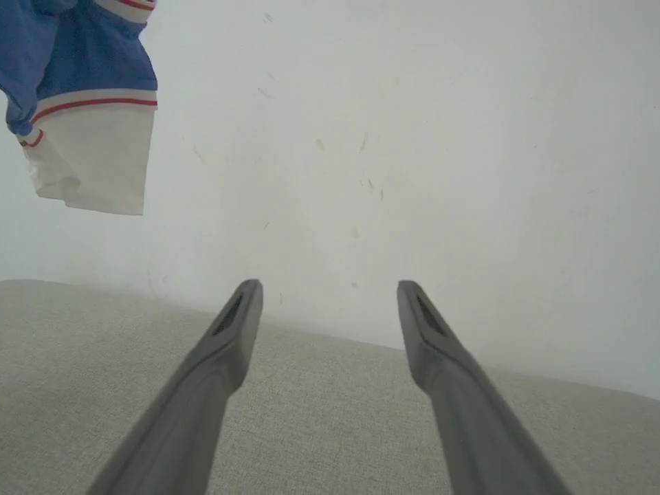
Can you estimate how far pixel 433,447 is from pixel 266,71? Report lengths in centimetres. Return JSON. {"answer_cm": 50.4}
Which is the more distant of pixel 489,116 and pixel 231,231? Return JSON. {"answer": "pixel 231,231"}
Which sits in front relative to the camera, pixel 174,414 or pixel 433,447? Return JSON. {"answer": "pixel 174,414"}
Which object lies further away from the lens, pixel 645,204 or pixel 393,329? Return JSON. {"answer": "pixel 393,329"}
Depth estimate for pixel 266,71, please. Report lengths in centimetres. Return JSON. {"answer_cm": 48.6}
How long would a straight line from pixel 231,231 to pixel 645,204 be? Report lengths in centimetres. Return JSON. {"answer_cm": 59.4}
